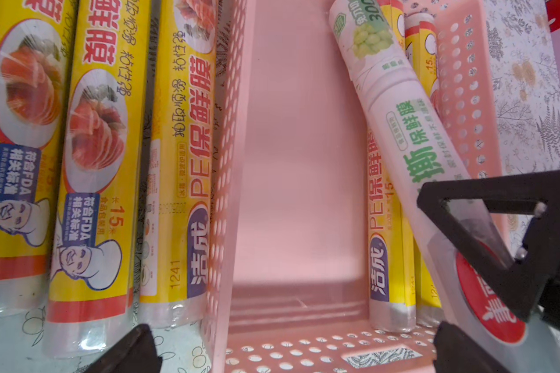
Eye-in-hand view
> the depth at the pink basket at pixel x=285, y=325? Roughly is fine. Don't use digits.
two hundred thirty-two millimetres
> The pink basket sideways from the fingers: how far? Roughly is fine. Don't use digits.
twelve millimetres left
